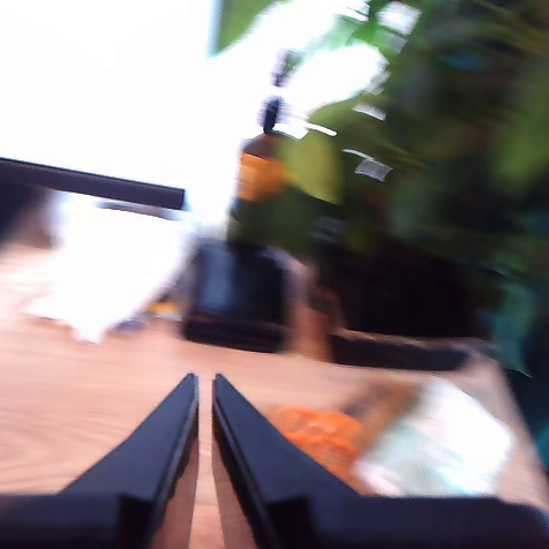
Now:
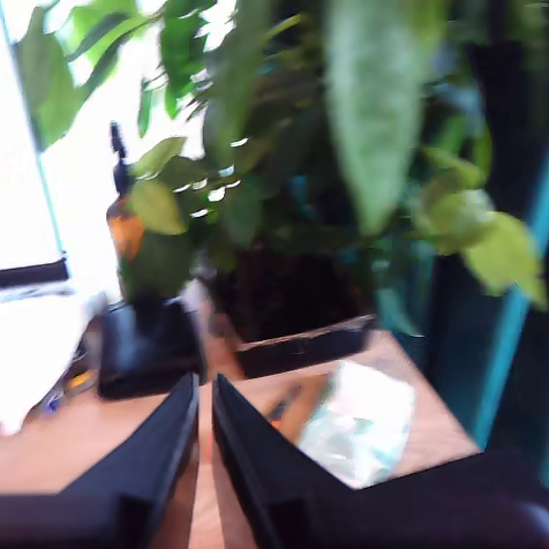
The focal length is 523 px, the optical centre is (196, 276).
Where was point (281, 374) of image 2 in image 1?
[371, 370]
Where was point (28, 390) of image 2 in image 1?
[111, 304]
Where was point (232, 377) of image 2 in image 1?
[318, 357]
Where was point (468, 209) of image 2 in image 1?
out of view
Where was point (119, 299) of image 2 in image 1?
[221, 238]
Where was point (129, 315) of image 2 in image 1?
[227, 258]
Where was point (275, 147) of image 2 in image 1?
[484, 140]
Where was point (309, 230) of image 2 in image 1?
[465, 236]
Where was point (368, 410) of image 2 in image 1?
[457, 442]
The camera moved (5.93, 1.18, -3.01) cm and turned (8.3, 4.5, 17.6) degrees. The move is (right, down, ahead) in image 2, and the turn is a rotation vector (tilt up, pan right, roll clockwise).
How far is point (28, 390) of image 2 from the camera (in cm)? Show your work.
In image 1: (111, 304)
Lens distortion: small
Without the rotation = (111, 304) rotated by (-8.3, -4.5, -17.6) degrees = (91, 413)
Parallax in x = 91 - 28 = 63 px
Pixels from centre = 91 - 196 = -105 px
Depth = (focal length × move right - pixels from centre × move ahead) / parallax = (523 × 5.93 - (-105) × (-3.01)) / 63 = (3101.39 - 316.05) / 63 = 2785.34 / 63 = 44.2 cm
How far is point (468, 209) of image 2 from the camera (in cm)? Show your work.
In image 1: out of view, so can't triangulate
Depth by eye ≈ 32.3 cm
